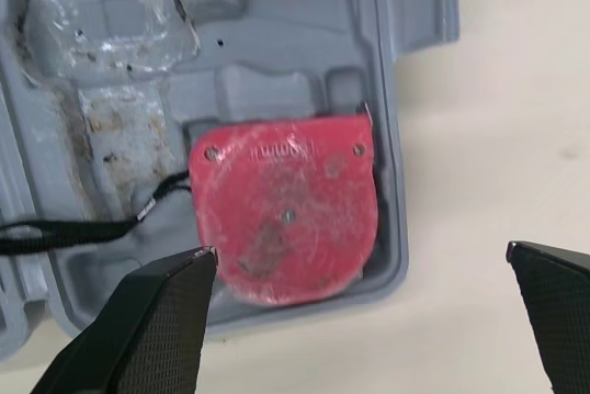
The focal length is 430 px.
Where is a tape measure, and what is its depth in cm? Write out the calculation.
Location: (283, 206)
Edges: (278, 121), (294, 303)
Apparent span = sqrt((294 - 278)^2 + (303 - 121)^2) = 183 px
Actual span: about 6.1 cm
Depth = focal length * actual span / apparent span = 430 * 6.1 / 183 = 14.3 cm
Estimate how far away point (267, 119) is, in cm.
14.3
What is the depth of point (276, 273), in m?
0.143
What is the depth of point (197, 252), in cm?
9.2
